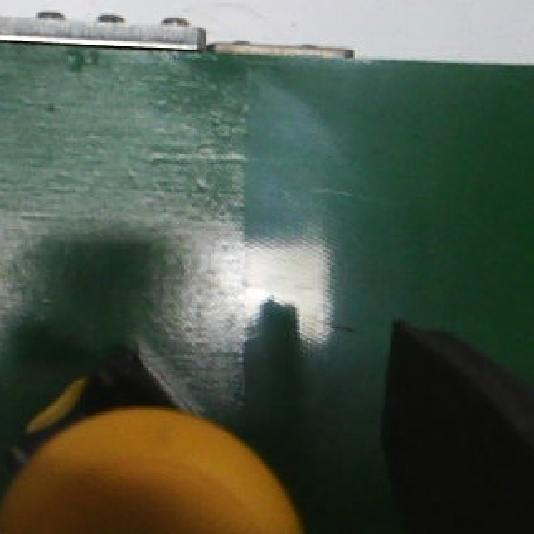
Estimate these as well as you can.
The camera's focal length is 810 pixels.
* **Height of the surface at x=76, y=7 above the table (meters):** 0.000
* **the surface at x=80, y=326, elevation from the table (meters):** 0.070
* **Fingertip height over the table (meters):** 0.126
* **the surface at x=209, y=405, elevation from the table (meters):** 0.070
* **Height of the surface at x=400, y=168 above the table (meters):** 0.071
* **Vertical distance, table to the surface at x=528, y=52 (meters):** 0.000
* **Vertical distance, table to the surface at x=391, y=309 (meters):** 0.071
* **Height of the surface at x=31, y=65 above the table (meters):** 0.071
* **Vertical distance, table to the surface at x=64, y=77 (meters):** 0.071
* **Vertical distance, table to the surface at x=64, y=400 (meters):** 0.072
